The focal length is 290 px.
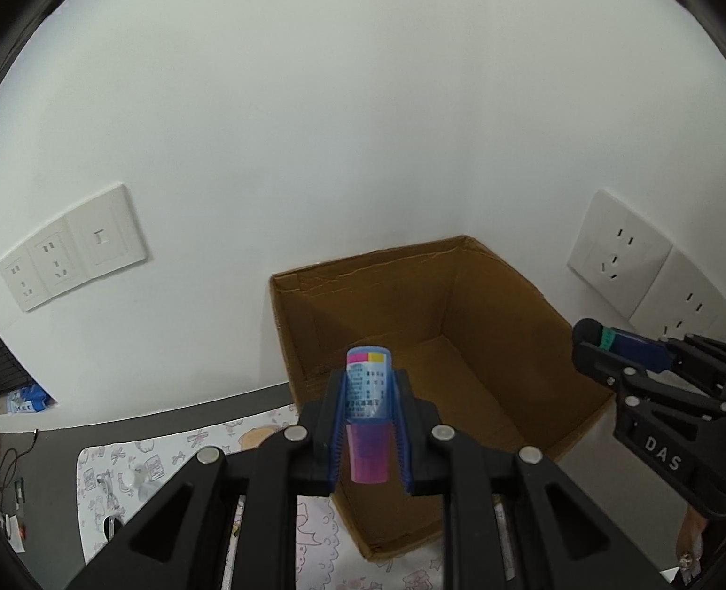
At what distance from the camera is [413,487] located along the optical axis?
61mm

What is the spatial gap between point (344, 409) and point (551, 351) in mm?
286

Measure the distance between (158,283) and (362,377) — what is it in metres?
0.28

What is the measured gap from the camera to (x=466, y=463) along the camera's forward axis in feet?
0.20

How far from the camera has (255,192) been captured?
25.2cm

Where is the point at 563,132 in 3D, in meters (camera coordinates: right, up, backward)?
(0.187, 0.155, -0.191)

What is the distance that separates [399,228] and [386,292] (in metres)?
0.09

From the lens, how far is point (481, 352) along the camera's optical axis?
410mm

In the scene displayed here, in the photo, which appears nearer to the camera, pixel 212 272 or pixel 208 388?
pixel 212 272

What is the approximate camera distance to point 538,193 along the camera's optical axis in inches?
9.78

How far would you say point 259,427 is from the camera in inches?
15.28

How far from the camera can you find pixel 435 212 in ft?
1.13

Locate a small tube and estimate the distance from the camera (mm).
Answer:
[368, 401], 108 mm

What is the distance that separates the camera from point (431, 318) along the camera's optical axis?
46.8cm

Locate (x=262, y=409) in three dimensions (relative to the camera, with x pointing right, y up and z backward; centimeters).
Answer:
(-16.1, -18.1, -41.4)

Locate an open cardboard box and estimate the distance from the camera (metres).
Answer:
[461, 293], 0.425 metres

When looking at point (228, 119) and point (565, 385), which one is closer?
point (228, 119)

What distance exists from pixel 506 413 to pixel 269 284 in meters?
0.38

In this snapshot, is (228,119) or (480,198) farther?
(480,198)

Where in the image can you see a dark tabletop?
(42, 458)
